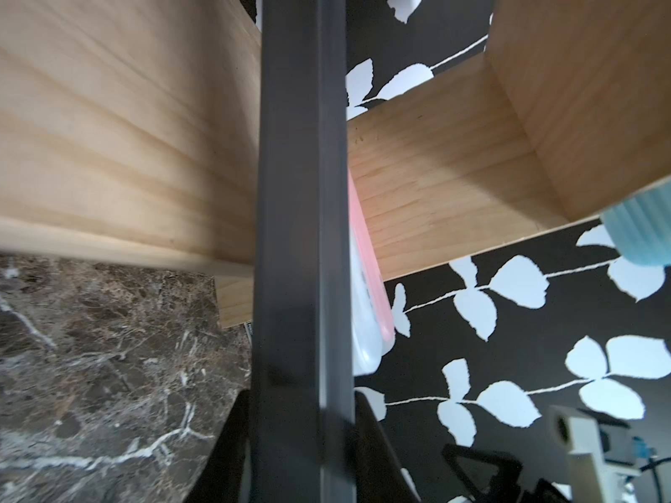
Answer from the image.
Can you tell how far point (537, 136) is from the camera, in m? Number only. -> 0.289
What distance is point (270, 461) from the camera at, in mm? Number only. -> 66
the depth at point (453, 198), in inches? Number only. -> 12.6
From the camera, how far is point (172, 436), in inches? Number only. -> 10.9
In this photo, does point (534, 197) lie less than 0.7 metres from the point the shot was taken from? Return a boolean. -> true
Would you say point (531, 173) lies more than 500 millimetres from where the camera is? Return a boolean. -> false
